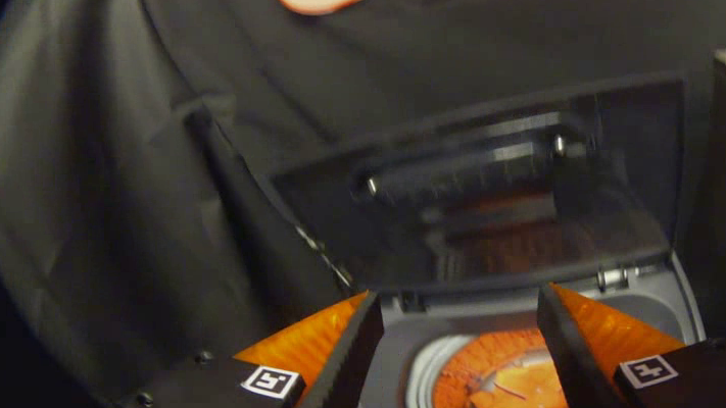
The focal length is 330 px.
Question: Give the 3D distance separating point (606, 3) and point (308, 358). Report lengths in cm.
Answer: Just about 61.9 centimeters.

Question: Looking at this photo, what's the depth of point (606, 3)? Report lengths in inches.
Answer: Maybe 12.5 inches.

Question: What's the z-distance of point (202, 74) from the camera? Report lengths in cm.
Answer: 68.8 centimeters from the camera.

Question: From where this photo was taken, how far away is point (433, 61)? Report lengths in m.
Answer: Around 0.526 meters.

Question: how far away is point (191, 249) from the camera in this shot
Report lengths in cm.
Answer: 66.6 centimeters or so.

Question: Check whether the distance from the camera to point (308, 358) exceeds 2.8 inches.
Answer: yes

